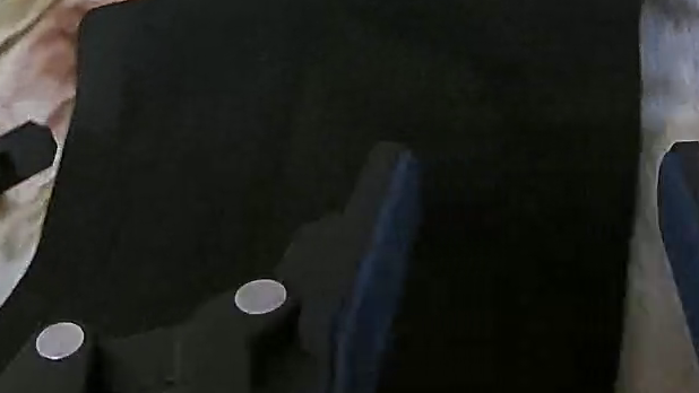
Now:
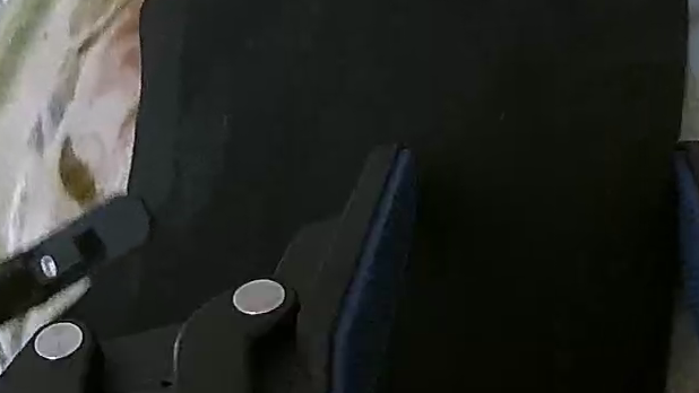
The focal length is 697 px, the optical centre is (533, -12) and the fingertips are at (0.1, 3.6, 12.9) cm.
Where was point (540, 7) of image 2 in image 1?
[495, 86]
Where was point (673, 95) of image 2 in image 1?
[623, 185]
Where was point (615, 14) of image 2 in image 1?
[570, 102]
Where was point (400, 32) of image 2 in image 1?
[352, 91]
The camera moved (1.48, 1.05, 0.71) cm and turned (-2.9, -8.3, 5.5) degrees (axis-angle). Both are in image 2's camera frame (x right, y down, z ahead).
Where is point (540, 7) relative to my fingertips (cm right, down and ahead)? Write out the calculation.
Match in image 1: (495, 86)
Lens distortion: small
Without the rotation = (495, 86) rotated by (2.9, 8.3, -5.5) degrees = (604, 49)
Shift in x = 604 − 540 = 64 px
Pixels from centre = 604 − 533 = 71 px
Depth = (focal length × move right − pixels from centre × move ahead) ÷ shift = (697 × 1.48 − 71 × 0.71) ÷ 64 = (1031.56 − 50.41) ÷ 64 = 981.15 ÷ 64 = 15.3 cm
Right of the camera = (x − centre x) × depth ÷ focal length = (540 − 533) × 15.3 ÷ 697 = 0.2 cm
Down from the camera = (y − centre y) × depth ÷ focal length = (7 − (-12)) × 15.3 ÷ 697 = 0.4 cm
Offset = (right, down, depth) − fingertips = (0.2, 0.4, 15.3) − (0.1, 3.6, 12.9) = (0.1, -3.2, 2.4) cm
Between the fingers? no
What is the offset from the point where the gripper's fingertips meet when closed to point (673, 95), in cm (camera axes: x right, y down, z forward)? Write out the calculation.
Match in image 1: (623, 185)
Lens distortion: small
Without the rotation = (623, 185) rotated by (2.9, 8.3, -5.5) degrees = (744, 138)
Shift in x = 744 − 673 = 71 px
Pixels from centre = 744 − 533 = 211 px
Depth = (focal length × move right − pixels from centre × move ahead) ÷ shift = (697 × 1.48 − 211 × 0.71) ÷ 71 = (1031.56 − 149.81) ÷ 71 = 881.75 ÷ 71 = 12.4 cm
Right of the camera = (x − centre x) × depth ÷ focal length = (673 − 533) × 12.4 ÷ 697 = 2.5 cm
Down from the camera = (y − centre y) × depth ÷ focal length = (95 − (-12)) × 12.4 ÷ 697 = 1.9 cm
Offset = (right, down, depth) − fingertips = (2.5, 1.9, 12.4) − (0.1, 3.6, 12.9) = (2.4, -1.7, -0.5) cm
Between the fingers? maybe
